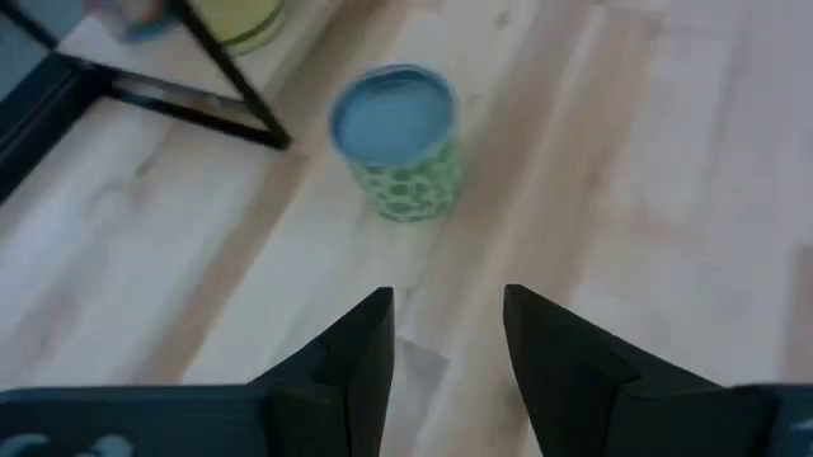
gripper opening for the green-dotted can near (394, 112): 0.057 m
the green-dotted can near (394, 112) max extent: 0.084 m
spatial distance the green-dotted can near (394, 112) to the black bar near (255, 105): 0.092 m
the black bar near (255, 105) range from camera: 0.244 m
